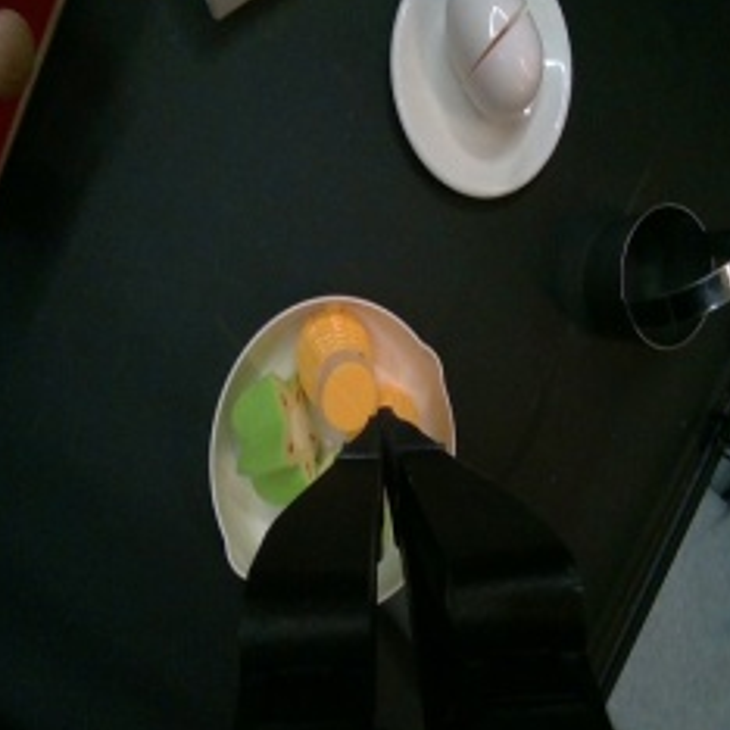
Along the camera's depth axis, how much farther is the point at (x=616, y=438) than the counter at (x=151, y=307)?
It's 43 millimetres farther away.
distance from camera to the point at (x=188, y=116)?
That's 236 millimetres.
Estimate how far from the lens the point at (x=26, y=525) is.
I'd estimate 238 millimetres.
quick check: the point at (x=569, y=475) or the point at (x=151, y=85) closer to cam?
Closer: the point at (x=151, y=85)
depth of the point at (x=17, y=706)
That's 243 millimetres.
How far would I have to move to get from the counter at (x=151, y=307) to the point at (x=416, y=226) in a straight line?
137 millimetres
